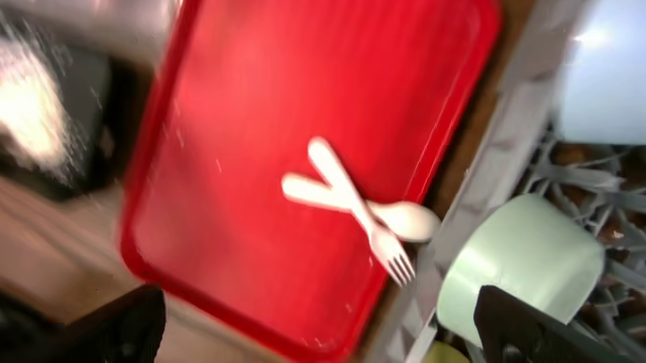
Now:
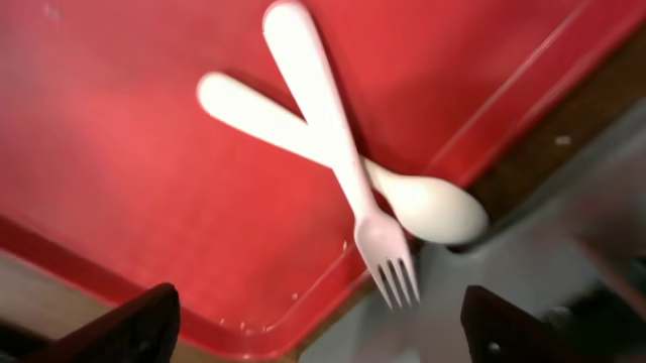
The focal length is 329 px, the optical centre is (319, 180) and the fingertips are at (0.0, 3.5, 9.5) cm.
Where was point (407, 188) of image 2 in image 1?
[392, 210]
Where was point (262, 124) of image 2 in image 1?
[312, 193]
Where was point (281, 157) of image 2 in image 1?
[325, 212]
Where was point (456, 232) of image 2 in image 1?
[424, 230]
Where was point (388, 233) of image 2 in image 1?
[388, 239]
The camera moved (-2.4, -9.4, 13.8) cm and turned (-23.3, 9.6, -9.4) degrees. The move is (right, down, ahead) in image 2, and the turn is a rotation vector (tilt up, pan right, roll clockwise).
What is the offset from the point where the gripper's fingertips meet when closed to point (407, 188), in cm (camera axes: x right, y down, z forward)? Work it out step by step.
Match in image 1: (392, 210)
Lens distortion: small
With the camera's turn undone = (392, 210) rotated by (23.3, -9.6, 9.4) degrees = (342, 81)
Parallax in y = 81 − 188 = -107 px
Pixels from centre = 81 − 180 = -99 px
Depth = (focal length × move down − pixels from centre × move ahead) ÷ parallax = (329 × (-9.4) − (-99) × 13.8) ÷ (-107) = (-3092.6 − (-1366.2)) ÷ (-107) = -1726.4 ÷ (-107) = 16.1 cm
Right of the camera = (x − centre x) × depth ÷ focal length = (407 − 319) × 16.1 ÷ 329 = 4.3 cm
Down from the camera = (y − centre y) × depth ÷ focal length = (188 − 180) × 16.1 ÷ 329 = 0.4 cm
From the fingertips = (right, down, depth) − fingertips = (4.3, 0.4, 16.1) − (0.0, 3.5, 9.5) = (4.3, -3.1, 6.6) cm
Between the fingers? no
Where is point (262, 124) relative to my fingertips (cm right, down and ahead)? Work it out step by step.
Match in image 1: (312, 193)
Lens distortion: small
With the camera's turn undone = (312, 193) rotated by (23.3, -9.6, 9.4) degrees = (263, 46)
Parallax in y = 46 − 124 = -78 px
Pixels from centre = 46 − 180 = -134 px
Depth = (focal length × move down − pixels from centre × move ahead) ÷ parallax = (329 × (-9.4) − (-134) × 13.8) ÷ (-78) = (-3092.6 − (-1849.2)) ÷ (-78) = -1243.4 ÷ (-78) = 15.9 cm
Right of the camera = (x − centre x) × depth ÷ focal length = (262 − 319) × 15.9 ÷ 329 = -2.8 cm
Down from the camera = (y − centre y) × depth ÷ focal length = (124 − 180) × 15.9 ÷ 329 = -2.7 cm
From the fingertips = (right, down, depth) − fingertips = (-2.8, -2.7, 15.9) − (0.0, 3.5, 9.5) = (-2.8, -6.2, 6.4) cm
Between the fingers? no
